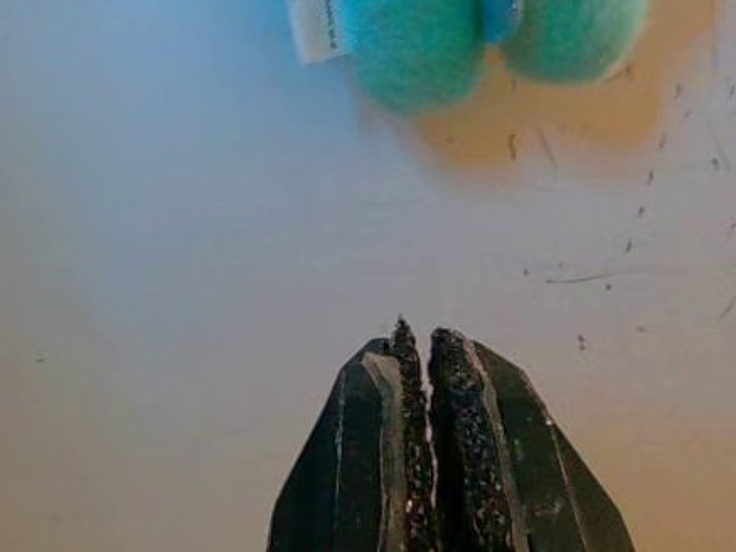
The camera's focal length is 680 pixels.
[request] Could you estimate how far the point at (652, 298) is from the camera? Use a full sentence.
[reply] In this image, the depth of the point at (652, 298) is roughly 19.6 cm.
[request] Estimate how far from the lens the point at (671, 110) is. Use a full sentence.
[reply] Relative to the camera, the point at (671, 110) sits at a depth of 17.0 cm.
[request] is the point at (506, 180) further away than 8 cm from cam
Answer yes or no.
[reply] yes
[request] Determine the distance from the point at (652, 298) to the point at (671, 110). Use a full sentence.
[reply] A straight line from the point at (652, 298) to the point at (671, 110) would be 5.5 cm long.
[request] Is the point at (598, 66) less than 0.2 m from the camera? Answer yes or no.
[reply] yes
